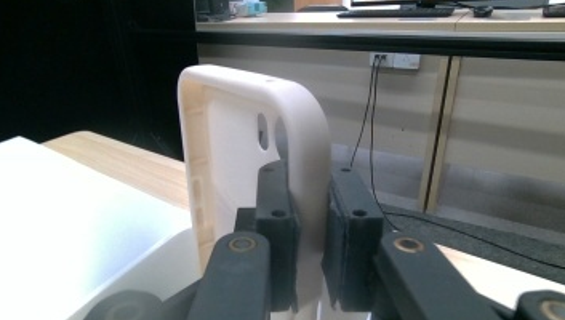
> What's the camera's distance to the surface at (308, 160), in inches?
Approx. 3.5 in.
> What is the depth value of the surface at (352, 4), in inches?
Approx. 63.1 in.
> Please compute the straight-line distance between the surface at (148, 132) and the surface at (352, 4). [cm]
Approx. 110.4 cm.
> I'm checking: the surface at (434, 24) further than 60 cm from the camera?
Yes.
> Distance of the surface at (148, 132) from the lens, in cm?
Approx. 158.8 cm.
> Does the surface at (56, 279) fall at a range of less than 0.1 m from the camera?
No.
